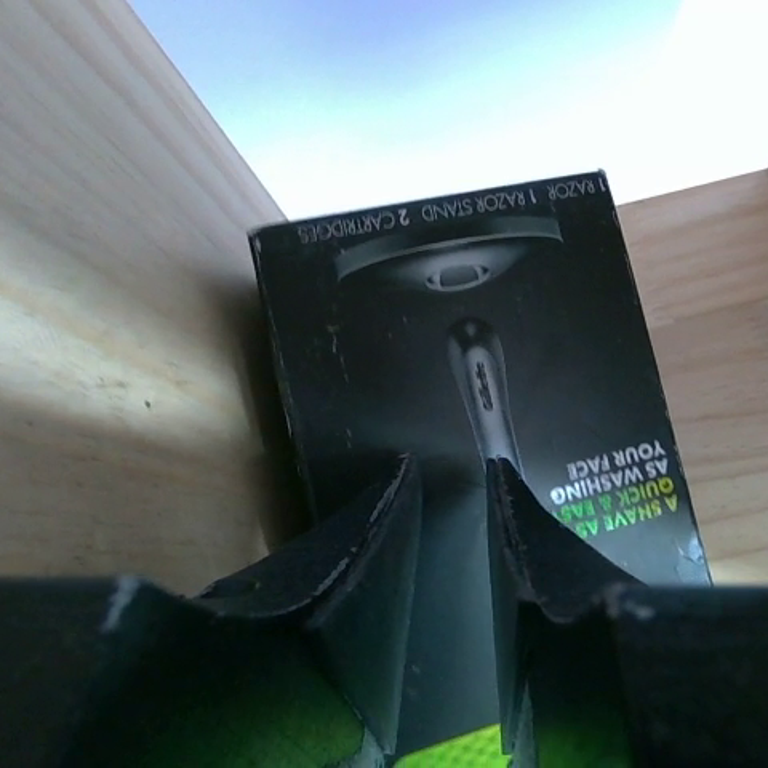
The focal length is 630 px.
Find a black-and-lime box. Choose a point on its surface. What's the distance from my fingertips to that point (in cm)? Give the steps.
Where the fingertips would meet: at (455, 463), depth ≈ 14.9 cm
Black-and-lime box: at (456, 332), depth ≈ 15.9 cm
Forward = object depth − fingertip depth = 15.9 − 14.9 = 1.0 cm
Right of the fingertips ≈ 0.0 cm
Down from the fingertips ≈ -3.2 cm
Distance = √(forward² + right² + down²) = √(1.0² + 0.0² + (-3.2)²) = 3.4 cm
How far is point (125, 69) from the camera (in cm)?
13.5
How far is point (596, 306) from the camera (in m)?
0.163
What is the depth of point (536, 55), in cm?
26.9
